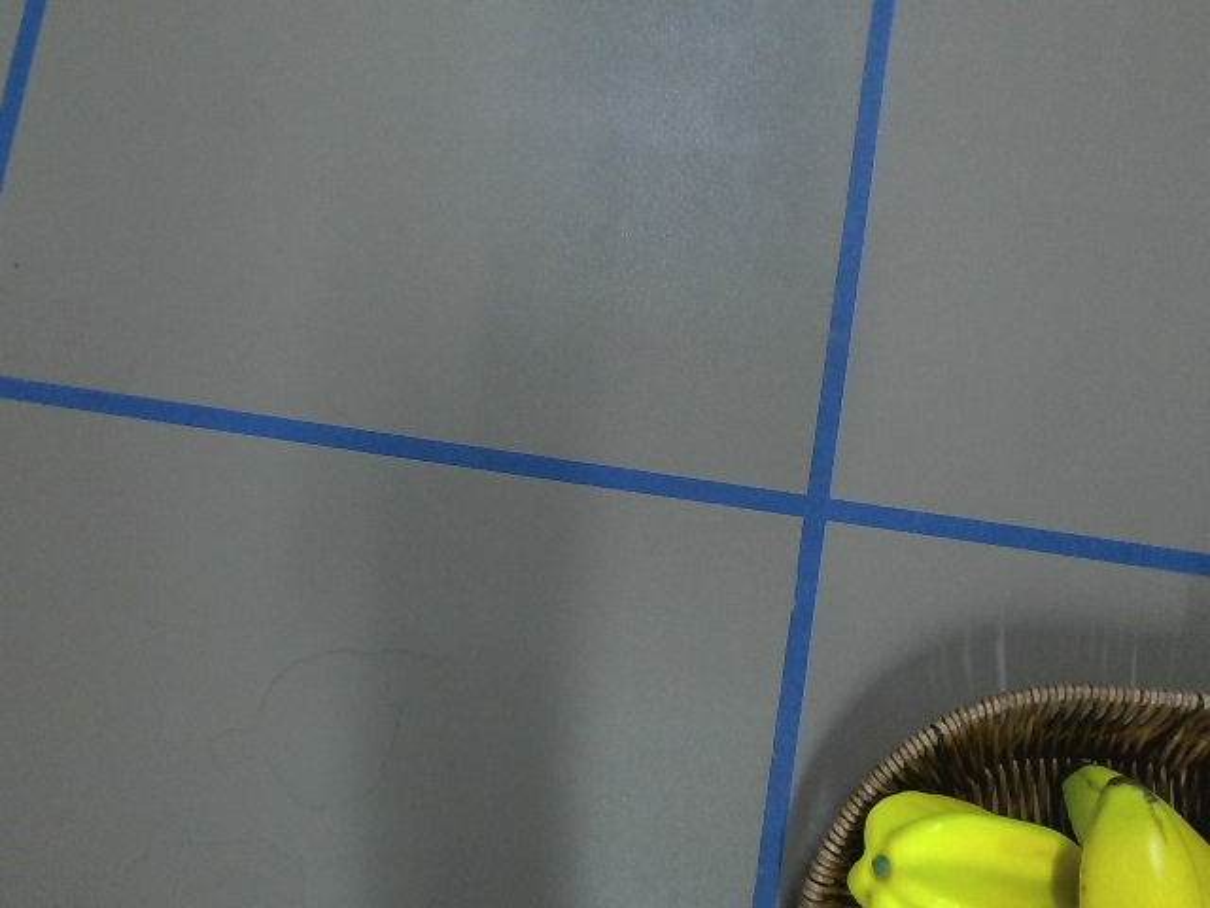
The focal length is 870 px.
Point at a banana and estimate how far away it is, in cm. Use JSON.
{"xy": [938, 852], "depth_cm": 32.0}
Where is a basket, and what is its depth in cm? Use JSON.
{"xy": [1002, 751], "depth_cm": 35.8}
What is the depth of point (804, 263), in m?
0.398
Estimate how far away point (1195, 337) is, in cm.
39.2
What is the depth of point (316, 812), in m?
0.382
